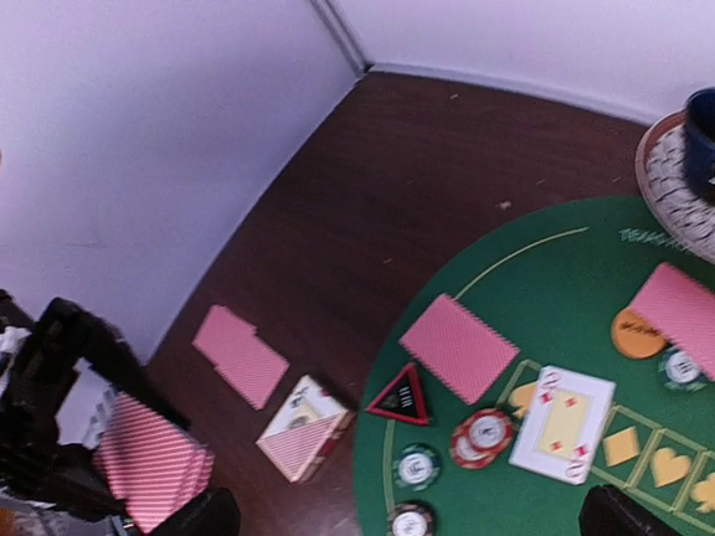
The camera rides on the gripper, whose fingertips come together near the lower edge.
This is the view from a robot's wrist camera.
how much to nudge the hand left or right for the pink-backed playing card at <462, 350>
Round it. It comes to 5 cm right.
Current distance from fingertips to the triangle at <401, 402>? Round it. Roughly 29 cm.
What's the camera depth reading for the pink-backed playing card at <462, 350>? Round it. Somewhere near 38 cm.
